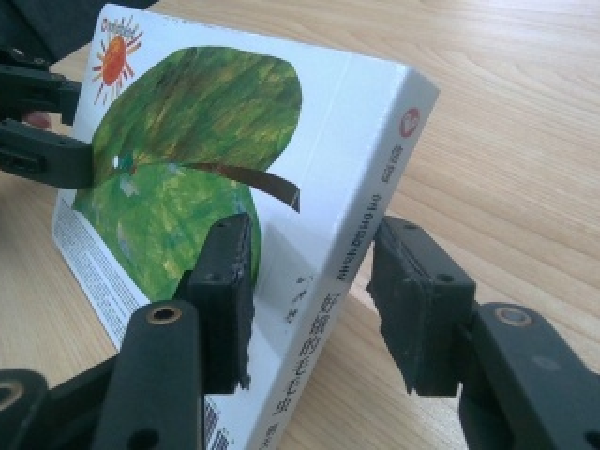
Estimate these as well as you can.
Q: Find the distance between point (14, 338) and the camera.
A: 19.0 centimetres.
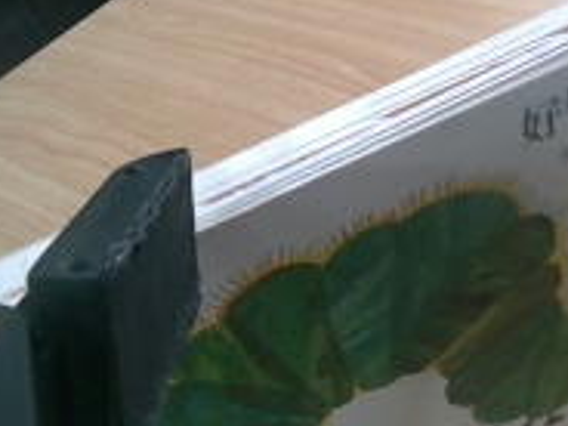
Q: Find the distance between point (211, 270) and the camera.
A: 10.3 centimetres.
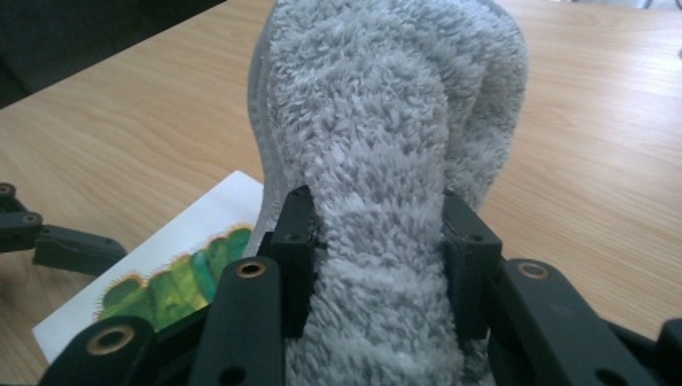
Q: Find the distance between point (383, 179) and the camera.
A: 7.8 centimetres.
